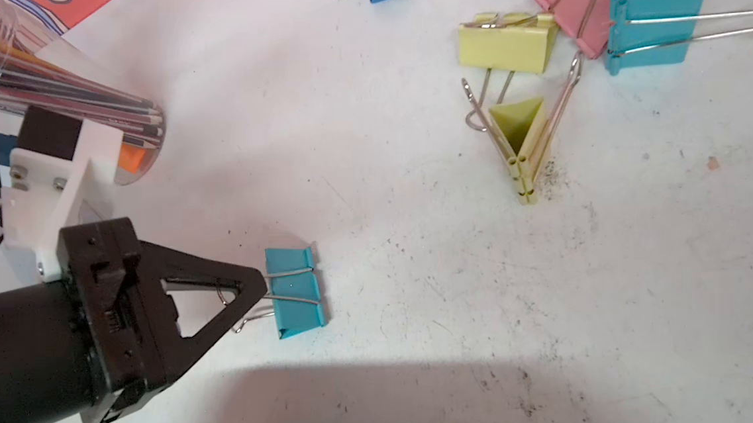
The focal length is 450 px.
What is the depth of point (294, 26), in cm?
38.6
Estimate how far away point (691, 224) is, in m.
0.213
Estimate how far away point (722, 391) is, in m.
0.192
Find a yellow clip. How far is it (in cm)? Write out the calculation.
Pixel: (509, 42)
Edges: (459, 41), (553, 43)
Apparent size = √((553 − 459)² + (43 − 41)²) = 94 px
Actual size ≈ 5.4 cm
Distance = focal length × actual size / apparent size = 450 × 5.4 / 94 = 25.9 cm
